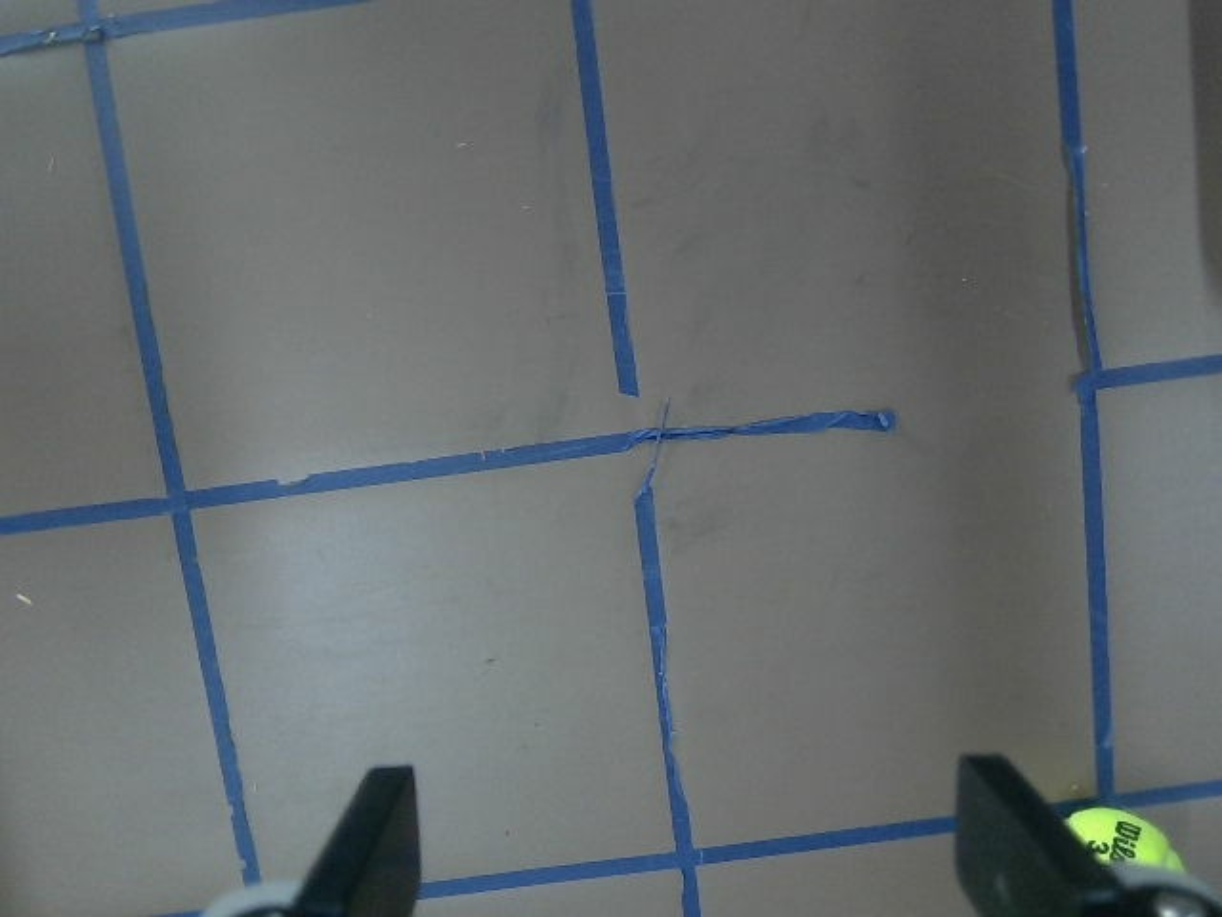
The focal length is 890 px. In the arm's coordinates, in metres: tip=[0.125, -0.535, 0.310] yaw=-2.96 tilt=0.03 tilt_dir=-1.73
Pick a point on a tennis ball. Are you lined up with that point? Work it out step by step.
Tennis ball: pixel (1117, 835)
Where the gripper would land: (637, 527)
Offset right in the picture ≈ 0.239 m
Offset up in the picture ≈ -0.160 m
Picture right, in the arm's axes = (cos(yaw), sin(yaw)) = (cos(-2.96), sin(-2.96)) = (-0.984, -0.181)
Picture up, in the arm's axes = (-sin(yaw), cos(yaw)) = (0.181, -0.984)
Move = offset right × picture right + offset up × picture up = 0.239 × (-0.984, -0.181) + (-0.160) × (0.181, -0.984) = (-0.264, 0.114) m
Goal = tip + move = (0.125, -0.535) + (-0.264, 0.114) = (-0.139, -0.421) m
Length of the move = √((-0.264)² + 0.114²) = 0.288 m
Lined up (within 0.02 m)? 0.288 ≥ 0.02, so no
